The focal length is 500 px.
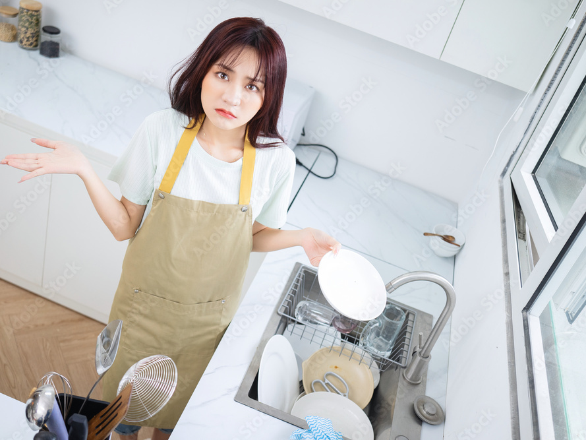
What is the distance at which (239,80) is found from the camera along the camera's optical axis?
3.44ft

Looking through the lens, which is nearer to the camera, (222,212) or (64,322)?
(222,212)

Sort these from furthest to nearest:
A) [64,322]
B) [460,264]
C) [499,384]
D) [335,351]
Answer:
1. [64,322]
2. [460,264]
3. [335,351]
4. [499,384]

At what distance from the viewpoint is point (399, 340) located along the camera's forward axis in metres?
1.44

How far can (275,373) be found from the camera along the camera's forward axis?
1235 mm

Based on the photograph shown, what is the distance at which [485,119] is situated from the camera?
196 centimetres

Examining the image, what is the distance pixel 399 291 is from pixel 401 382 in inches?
15.9

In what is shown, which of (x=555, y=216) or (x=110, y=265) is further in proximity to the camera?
(x=110, y=265)

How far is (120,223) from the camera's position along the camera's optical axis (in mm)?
1181

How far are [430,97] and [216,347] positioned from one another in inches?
50.3

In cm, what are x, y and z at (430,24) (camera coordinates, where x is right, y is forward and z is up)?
(44, 161, 62)

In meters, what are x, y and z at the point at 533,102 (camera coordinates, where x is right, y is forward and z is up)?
(0.77, 1.61, 0.38)

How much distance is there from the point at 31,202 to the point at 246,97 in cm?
130

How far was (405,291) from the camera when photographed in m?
1.64

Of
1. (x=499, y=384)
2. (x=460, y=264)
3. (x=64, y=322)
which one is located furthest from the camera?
(x=64, y=322)

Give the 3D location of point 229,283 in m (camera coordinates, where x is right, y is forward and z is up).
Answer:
(-0.17, 1.31, -0.16)

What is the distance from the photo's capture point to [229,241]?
1.23 metres

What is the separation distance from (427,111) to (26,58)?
167 centimetres

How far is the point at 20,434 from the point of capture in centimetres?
86

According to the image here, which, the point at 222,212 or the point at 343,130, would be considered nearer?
the point at 222,212

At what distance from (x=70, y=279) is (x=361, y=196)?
1.25 m

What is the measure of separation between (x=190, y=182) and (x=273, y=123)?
240 millimetres

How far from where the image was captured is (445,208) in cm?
210
